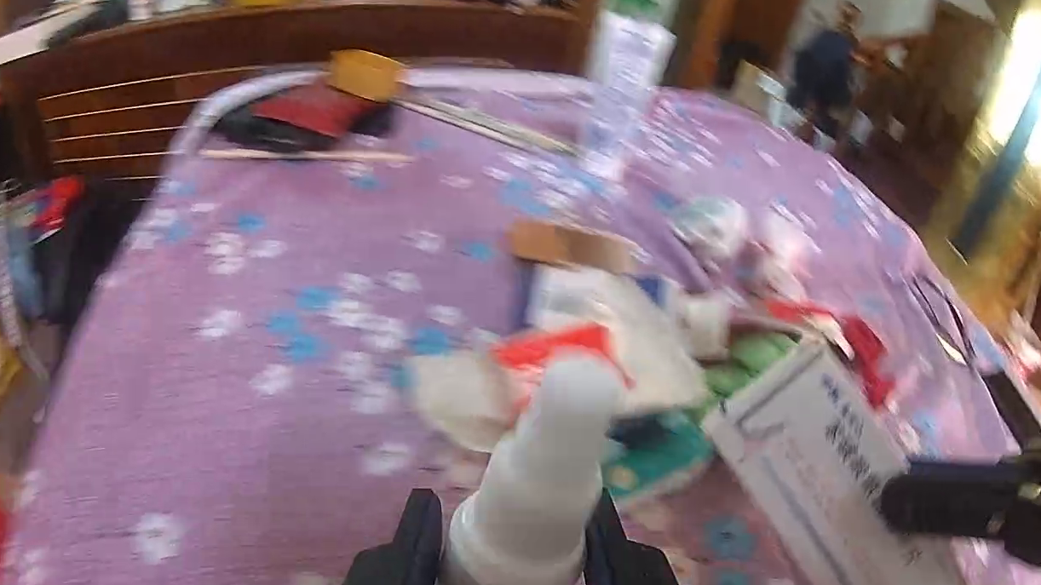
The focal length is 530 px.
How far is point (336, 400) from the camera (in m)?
0.260
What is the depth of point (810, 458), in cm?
15.0
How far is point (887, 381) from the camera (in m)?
0.295
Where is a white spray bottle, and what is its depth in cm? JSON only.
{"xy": [515, 536], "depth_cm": 10.2}
